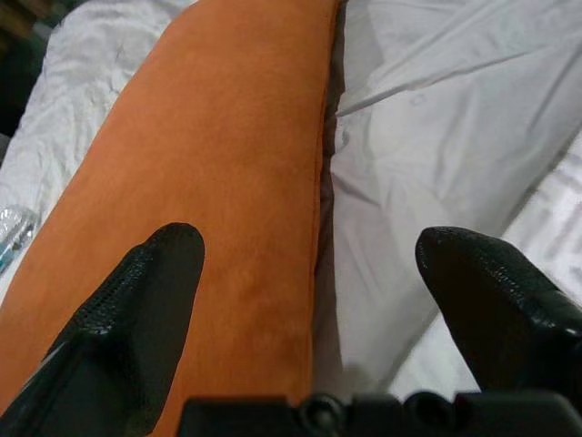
- sensor-to-spot at pixel [449, 133] distance: 0.240 meters.
- Distance (the spot at pixel [503, 106], the spot at pixel [512, 221]): 0.076 meters.
- which farther the spot at pixel [406, 377] vs the spot at pixel [343, 266]: The spot at pixel [343, 266].
- the spot at pixel [512, 152] camera distance: 0.215 meters.
- depth at the spot at pixel [503, 106]: 0.230 meters.
- the spot at pixel [245, 144] distance from viewpoint: 0.239 meters.
- camera-to-spot at pixel [512, 221] distance: 0.206 meters.
- the spot at pixel [449, 133] to the spot at pixel [245, 144] dist: 0.133 meters.
